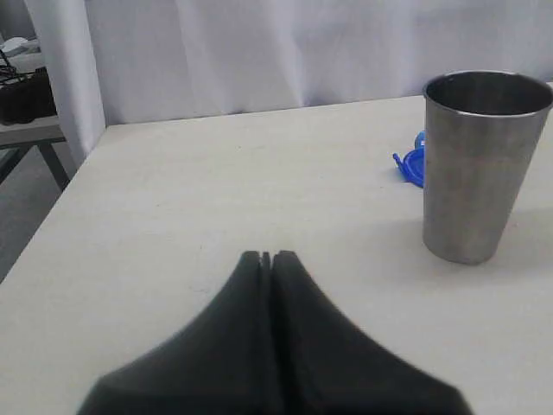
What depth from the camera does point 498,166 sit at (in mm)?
304

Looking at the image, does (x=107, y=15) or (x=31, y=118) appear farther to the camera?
(x=31, y=118)

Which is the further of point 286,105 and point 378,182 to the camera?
point 286,105

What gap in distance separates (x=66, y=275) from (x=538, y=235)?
1.420 ft

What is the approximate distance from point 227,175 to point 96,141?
0.842 ft

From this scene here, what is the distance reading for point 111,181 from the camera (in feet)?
1.775

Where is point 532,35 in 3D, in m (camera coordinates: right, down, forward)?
(0.384, -0.229, 0.641)

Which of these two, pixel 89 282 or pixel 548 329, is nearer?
pixel 548 329

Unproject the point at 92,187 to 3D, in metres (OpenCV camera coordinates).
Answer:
(-0.227, -0.001, 0.534)

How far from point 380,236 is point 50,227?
35.2 cm

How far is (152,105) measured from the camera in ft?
2.225

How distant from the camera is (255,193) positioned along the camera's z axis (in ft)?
1.589

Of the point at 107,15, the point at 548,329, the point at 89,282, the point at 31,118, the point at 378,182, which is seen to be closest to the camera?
the point at 548,329

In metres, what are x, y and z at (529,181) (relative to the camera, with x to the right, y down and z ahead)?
(0.262, -0.006, 0.444)

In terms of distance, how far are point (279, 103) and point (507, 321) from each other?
466mm

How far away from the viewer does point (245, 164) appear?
21.32 inches

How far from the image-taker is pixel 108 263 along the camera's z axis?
1.355ft

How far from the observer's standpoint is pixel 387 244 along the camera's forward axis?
393 mm

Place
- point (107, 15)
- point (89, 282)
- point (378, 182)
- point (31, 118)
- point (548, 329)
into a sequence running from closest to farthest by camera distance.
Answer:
point (548, 329), point (89, 282), point (378, 182), point (107, 15), point (31, 118)

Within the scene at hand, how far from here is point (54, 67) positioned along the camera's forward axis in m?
0.580

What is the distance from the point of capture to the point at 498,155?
298 millimetres

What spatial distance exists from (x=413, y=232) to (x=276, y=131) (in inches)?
10.72

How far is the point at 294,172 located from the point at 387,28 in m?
0.284
